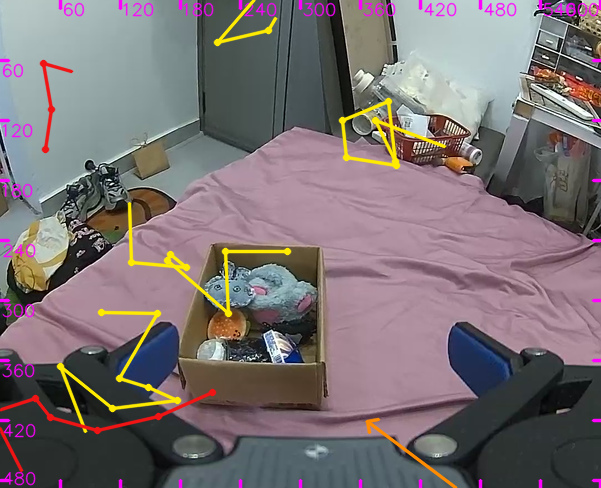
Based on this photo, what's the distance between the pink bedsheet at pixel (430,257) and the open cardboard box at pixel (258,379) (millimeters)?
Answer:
369 mm.
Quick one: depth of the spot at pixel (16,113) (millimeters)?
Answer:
1110 mm.
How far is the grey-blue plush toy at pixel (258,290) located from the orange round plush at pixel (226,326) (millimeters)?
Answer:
62 mm.
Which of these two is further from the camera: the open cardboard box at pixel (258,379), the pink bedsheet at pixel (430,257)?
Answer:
The pink bedsheet.
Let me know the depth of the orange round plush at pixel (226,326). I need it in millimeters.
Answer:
505 mm.
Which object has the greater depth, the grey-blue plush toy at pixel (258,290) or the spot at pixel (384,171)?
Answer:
The spot at pixel (384,171).
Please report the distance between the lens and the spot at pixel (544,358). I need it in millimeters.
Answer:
85 mm.
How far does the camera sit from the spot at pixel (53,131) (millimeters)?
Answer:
1270 mm.
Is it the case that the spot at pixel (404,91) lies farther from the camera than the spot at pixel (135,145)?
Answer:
Nope.
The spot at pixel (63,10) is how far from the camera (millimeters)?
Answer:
1065 mm.
